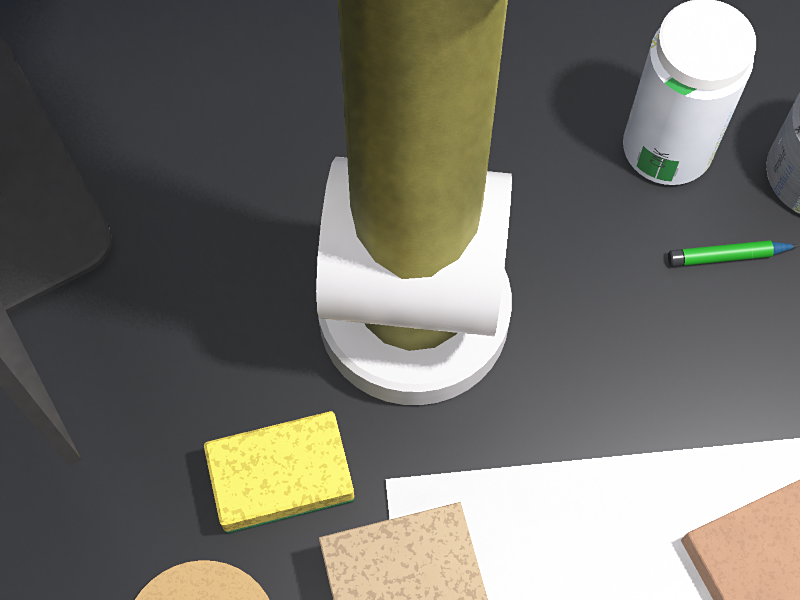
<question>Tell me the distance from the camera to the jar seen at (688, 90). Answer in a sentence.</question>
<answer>The jar seen at (688, 90) appears at a camera distance of 32.8 inches.</answer>
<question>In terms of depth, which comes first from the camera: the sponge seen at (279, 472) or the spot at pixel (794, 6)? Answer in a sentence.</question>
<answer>Weighing the sponge seen at (279, 472) against the spot at pixel (794, 6) for camera distance, the nearer is the sponge seen at (279, 472).</answer>
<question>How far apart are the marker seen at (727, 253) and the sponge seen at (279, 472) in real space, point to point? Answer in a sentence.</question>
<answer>The straight-line distance between the marker seen at (727, 253) and the sponge seen at (279, 472) is 13.4 inches.</answer>
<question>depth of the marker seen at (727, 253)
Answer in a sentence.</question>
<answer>Seen from the camera, the marker seen at (727, 253) lies at a depth of 36.0 inches.</answer>
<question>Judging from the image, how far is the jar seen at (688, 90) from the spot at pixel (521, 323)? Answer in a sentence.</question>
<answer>The jar seen at (688, 90) and the spot at pixel (521, 323) sit about 7.5 inches from each other.</answer>
